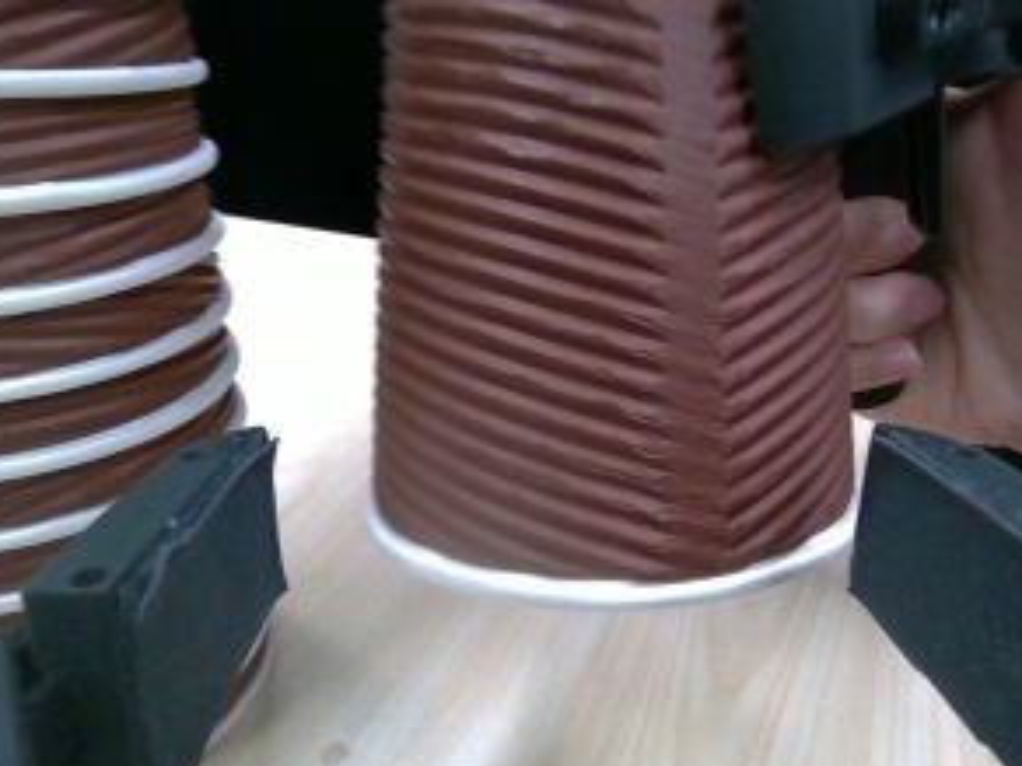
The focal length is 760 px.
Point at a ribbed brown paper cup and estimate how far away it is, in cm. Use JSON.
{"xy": [614, 449], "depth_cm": 10.1}
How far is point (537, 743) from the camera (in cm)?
18.3
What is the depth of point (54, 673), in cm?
6.6
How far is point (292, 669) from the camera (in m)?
0.201
